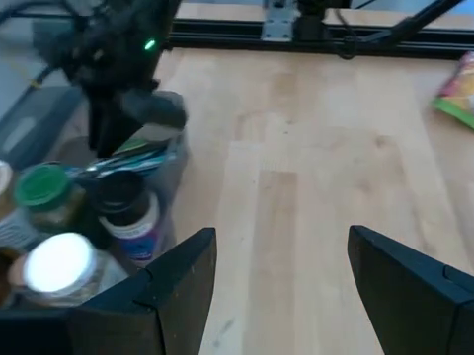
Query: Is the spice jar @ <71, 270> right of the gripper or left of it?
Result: That's left.
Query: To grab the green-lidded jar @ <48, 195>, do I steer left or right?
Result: It's left for the green-lidded jar @ <48, 195>.
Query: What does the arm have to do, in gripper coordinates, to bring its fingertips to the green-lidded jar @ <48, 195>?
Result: It's 7.0 in to the left, 1.8 in down and 5.7 in forward in the gripper's frame.
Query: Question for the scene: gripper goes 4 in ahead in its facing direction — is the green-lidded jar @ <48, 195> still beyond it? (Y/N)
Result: Y
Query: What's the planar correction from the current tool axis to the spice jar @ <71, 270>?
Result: The in-plane displacement from the gripper axis to the spice jar @ <71, 270> amounts to 5.4 in to the left and 3.2 in down.
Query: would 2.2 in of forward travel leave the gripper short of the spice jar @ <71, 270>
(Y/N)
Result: Y
